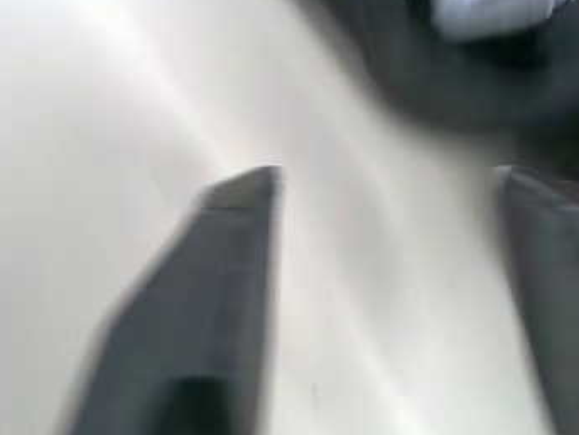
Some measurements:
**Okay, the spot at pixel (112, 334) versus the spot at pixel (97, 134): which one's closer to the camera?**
the spot at pixel (112, 334)

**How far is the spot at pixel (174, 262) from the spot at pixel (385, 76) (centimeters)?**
8.4 cm

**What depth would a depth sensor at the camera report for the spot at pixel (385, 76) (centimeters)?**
14.4 cm

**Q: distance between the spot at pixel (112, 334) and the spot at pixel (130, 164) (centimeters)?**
6.5 cm

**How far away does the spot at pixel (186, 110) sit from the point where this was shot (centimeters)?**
13.6 cm

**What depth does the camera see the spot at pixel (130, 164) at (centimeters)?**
12.9 cm

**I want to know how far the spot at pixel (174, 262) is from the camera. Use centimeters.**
7.6 cm

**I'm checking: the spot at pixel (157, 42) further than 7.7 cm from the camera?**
yes

